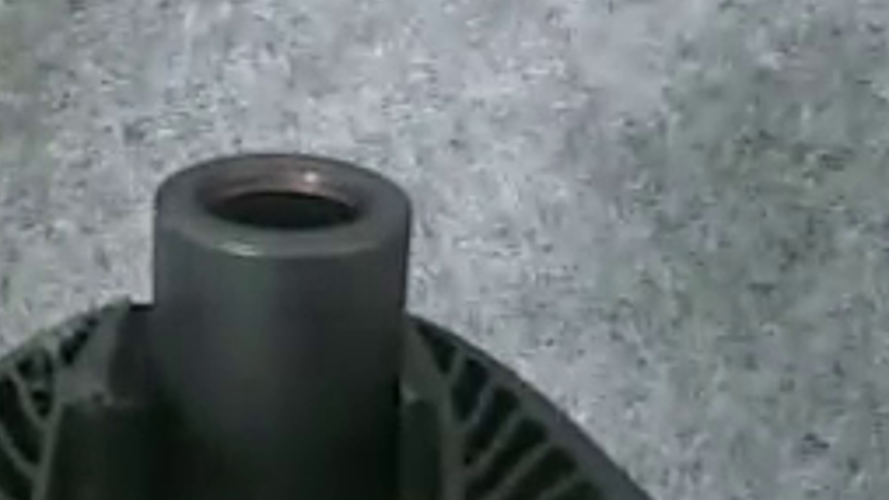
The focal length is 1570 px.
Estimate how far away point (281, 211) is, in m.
0.131
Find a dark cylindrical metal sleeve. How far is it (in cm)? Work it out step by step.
Pixel: (281, 253)
Opposite edges: (167, 412), (394, 426)
Size in pixels = √((394 - 167)² + (426 - 412)²) = 227 px
Physical size ≈ 1.8 cm
Depth = focal length × physical size / size in pixels = 1570 × 1.8 / 227 = 12.4 cm
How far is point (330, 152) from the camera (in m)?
0.247
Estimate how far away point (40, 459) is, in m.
0.111
